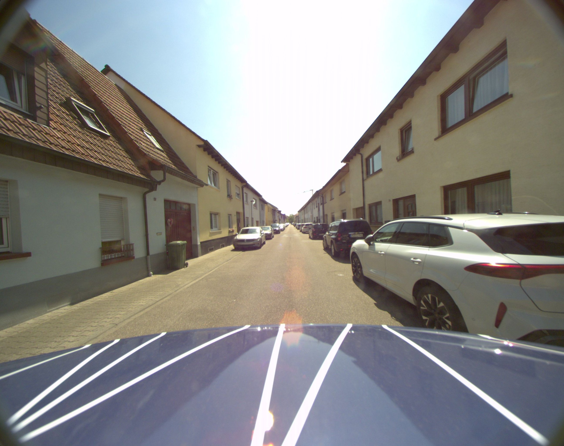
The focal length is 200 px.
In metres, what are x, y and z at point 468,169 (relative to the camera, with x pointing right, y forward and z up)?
(4.92, 5.27, 1.46)

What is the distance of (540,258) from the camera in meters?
1.84

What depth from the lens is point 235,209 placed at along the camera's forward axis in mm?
17927

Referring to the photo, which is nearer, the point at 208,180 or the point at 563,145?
the point at 563,145

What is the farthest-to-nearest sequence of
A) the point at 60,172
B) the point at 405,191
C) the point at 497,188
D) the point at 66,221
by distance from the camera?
the point at 405,191 → the point at 497,188 → the point at 66,221 → the point at 60,172

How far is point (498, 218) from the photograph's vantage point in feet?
16.6

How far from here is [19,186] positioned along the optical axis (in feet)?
12.0

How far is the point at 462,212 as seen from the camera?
20.2 ft

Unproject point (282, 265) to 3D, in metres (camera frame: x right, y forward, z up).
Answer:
(-0.03, 8.05, -1.63)

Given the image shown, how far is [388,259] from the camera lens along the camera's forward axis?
135 inches

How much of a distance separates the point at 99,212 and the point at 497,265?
25.8 feet

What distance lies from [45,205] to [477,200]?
1010 cm

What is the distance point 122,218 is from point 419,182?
32.8 ft

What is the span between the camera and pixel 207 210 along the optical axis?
39.0ft

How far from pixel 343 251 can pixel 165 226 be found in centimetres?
738

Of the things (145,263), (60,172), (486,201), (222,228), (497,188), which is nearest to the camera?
(60,172)

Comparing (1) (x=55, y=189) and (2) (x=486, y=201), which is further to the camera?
(2) (x=486, y=201)

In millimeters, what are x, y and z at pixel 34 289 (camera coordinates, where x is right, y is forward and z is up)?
(-4765, 3788, -1236)

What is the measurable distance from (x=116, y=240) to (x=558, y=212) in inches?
396

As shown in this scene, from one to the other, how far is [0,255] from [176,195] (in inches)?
215

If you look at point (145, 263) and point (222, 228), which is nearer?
point (145, 263)

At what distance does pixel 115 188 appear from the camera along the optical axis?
566 cm

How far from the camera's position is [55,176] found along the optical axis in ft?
13.8
